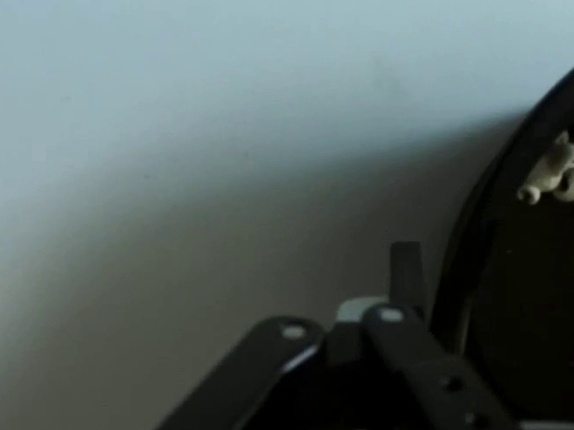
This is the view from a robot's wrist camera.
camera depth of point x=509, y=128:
19 centimeters
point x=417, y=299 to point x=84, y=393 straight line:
10 centimeters
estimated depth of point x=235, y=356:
11 centimeters
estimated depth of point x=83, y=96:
17 centimeters
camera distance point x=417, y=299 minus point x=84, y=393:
-5 centimeters
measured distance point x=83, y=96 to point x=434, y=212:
10 centimeters
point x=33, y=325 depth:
18 centimeters
